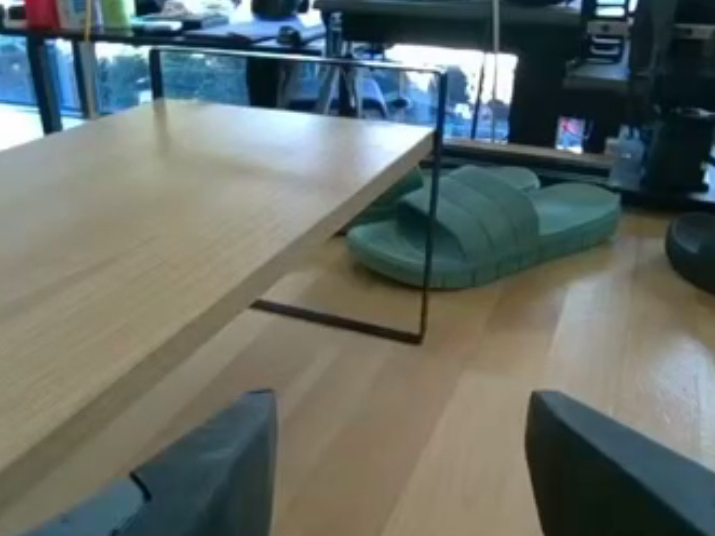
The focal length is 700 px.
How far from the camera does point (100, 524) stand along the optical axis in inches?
2.53

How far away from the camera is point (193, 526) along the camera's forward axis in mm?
64

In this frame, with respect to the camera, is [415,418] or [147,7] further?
[147,7]

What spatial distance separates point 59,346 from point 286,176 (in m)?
0.167

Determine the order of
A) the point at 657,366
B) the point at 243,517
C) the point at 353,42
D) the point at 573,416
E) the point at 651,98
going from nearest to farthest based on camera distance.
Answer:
1. the point at 243,517
2. the point at 573,416
3. the point at 657,366
4. the point at 651,98
5. the point at 353,42

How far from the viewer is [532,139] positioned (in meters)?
1.104

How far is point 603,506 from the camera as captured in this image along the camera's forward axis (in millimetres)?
78

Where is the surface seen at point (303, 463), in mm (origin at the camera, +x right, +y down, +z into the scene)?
(-29, 105, 370)

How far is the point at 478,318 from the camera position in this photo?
518 millimetres

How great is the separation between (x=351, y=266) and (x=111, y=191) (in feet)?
0.962

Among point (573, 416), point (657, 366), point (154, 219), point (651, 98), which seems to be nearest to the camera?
point (573, 416)

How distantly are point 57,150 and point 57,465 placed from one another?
25.5 cm

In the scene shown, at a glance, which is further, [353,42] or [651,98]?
[353,42]

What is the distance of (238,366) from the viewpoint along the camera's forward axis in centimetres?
45.4

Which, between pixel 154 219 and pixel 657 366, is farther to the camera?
pixel 657 366

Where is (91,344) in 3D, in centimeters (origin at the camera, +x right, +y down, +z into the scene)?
(-7.6, 2.2, 19.8)

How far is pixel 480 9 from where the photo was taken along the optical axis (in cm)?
106.4

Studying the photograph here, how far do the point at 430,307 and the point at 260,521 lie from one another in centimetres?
46.0

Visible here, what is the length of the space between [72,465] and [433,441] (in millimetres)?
196

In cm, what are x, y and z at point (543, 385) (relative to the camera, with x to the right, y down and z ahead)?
(11.7, 7.5, 44.0)

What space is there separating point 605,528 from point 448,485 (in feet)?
0.956

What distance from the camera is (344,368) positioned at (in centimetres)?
45.4

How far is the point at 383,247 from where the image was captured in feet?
1.865
